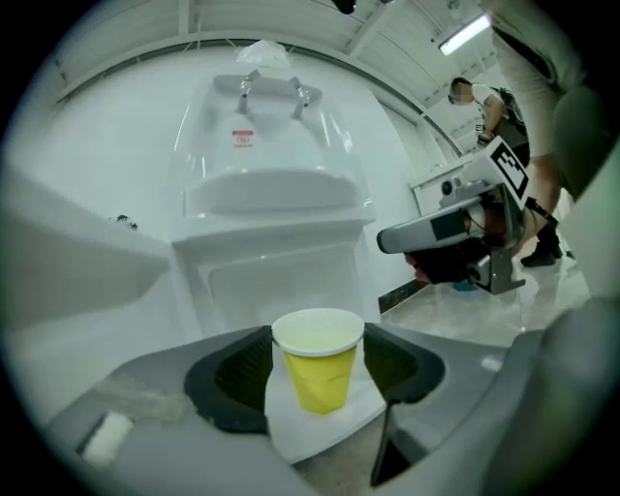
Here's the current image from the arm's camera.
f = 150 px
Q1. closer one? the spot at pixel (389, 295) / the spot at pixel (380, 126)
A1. the spot at pixel (389, 295)

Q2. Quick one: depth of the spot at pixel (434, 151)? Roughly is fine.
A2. about 173 cm

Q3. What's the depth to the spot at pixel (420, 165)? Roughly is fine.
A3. about 150 cm

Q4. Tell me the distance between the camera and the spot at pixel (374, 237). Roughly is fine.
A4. about 70 cm

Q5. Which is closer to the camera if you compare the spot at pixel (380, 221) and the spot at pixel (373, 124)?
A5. the spot at pixel (380, 221)

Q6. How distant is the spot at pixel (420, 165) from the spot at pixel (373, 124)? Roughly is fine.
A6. about 103 cm

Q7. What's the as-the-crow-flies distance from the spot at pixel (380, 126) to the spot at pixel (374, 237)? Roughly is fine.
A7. about 118 cm

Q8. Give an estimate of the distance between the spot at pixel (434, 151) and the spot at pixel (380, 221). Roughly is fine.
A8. about 244 cm

